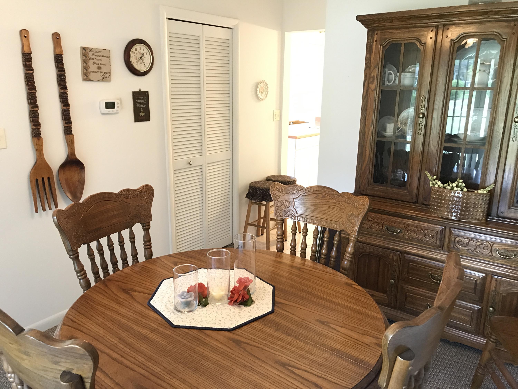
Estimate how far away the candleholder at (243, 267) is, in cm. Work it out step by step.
Opposite edges: (252, 234), (251, 294)
Real size ≈ 25.3 cm
Size in the image = √((252 − 251)² + (294 − 234)²) = 60 px
Focal length ≈ 420 px
Depth = focal length × real size ÷ size in the image = 420 × 25.3 ÷ 60 = 177.1 cm
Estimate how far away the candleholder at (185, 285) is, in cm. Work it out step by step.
Opposite edges: (185, 264), (185, 312)
Real size ≈ 17.8 cm
Size in the image = 312 − 264 = 48 px
Depth = focal length × real size ÷ size in the image = 420 × 17.8 ÷ 48 = 155.8 cm
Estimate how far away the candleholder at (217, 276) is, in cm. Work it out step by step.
Opposite edges: (218, 248), (218, 304)
Real size ≈ 21.2 cm
Size in the image = 304 − 248 = 56 px
Depth = focal length × real size ÷ size in the image = 420 × 21.2 ÷ 56 = 159.0 cm
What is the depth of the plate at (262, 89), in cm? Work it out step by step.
Opposite edges: (262, 80), (262, 101)
Real size ≈ 20.4 cm
Size in the image = 101 − 80 = 21 px
Depth = focal length × real size ÷ size in the image = 420 × 20.4 ÷ 21 = 408.0 cm
